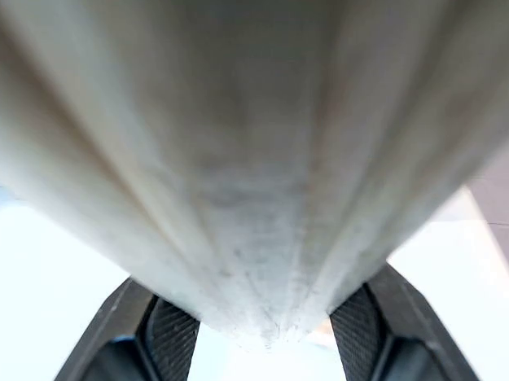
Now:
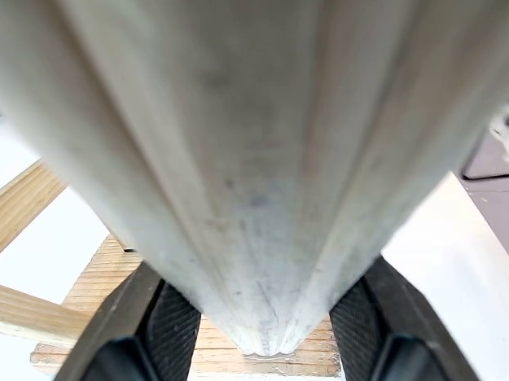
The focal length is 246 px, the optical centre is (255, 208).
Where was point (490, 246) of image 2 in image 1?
[475, 238]
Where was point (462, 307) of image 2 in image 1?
[447, 268]
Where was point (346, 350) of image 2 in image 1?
on the gripper
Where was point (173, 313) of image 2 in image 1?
on the gripper
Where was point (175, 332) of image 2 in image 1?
on the gripper
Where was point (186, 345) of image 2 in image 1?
on the gripper
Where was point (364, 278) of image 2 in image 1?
on the gripper
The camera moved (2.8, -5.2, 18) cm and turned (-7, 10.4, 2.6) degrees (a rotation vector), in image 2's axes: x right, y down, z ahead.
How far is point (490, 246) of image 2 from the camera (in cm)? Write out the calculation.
Same point in image 1: (475, 238)
Lens distortion: small
Corrected for the turn = (475, 238) rotated by (7, -10.4, -2.6) degrees = (405, 198)
Shift in x = 405 − 490 = -85 px
Pixels from centre = 405 − 255 = 150 px
Depth = (focal length × move right − pixels from centre × move ahead) ÷ shift = (246 × 2.8 − 150 × 18) ÷ (-85) = (688.8 − 2700) ÷ (-85) = -2011.2 ÷ (-85) = 23.7 cm
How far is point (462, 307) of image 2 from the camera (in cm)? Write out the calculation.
Same point in image 1: (447, 268)
Lens distortion: small
Corrected for the turn = (447, 268) rotated by (7, -10.4, -2.6) degrees = (382, 225)
Shift in y = 225 − 307 = -82 px
Pixels from centre = 225 − 208 = 17 px
Depth = (focal length × move down − pixels from centre × move ahead) ÷ shift = (246 × (-5.2) − 17 × 18) ÷ (-82) = (-1279.2 − 306) ÷ (-82) = -1585.2 ÷ (-82) = 19.3 cm
